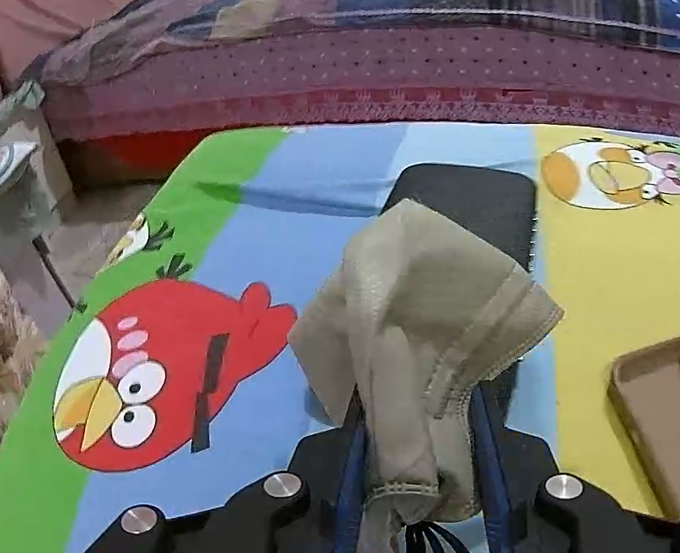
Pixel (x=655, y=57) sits 72 centimetres from the camera.
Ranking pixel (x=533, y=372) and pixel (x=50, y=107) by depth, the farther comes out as pixel (x=50, y=107).
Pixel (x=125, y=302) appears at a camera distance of 26 centimetres.
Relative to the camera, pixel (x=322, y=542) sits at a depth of 7 centimetres.
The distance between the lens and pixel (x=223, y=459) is 18 centimetres.
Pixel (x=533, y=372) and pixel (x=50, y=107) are 163 centimetres apart.
